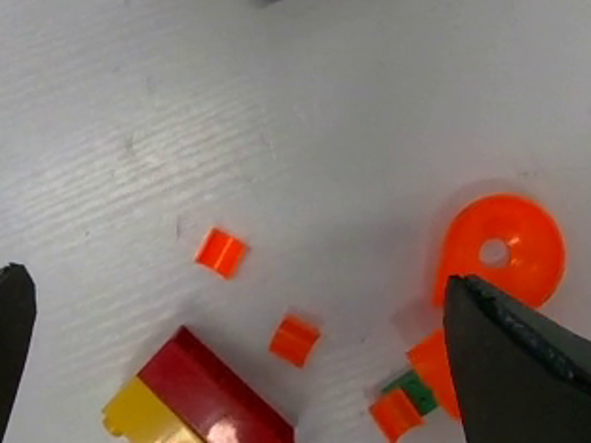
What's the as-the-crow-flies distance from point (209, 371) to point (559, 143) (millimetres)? 168 mm
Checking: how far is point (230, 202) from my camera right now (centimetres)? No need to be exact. 31 cm
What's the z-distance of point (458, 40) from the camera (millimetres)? 306 mm
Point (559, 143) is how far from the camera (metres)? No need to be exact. 0.31 m
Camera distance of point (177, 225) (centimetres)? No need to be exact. 31 cm
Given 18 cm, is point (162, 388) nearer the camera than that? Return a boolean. false
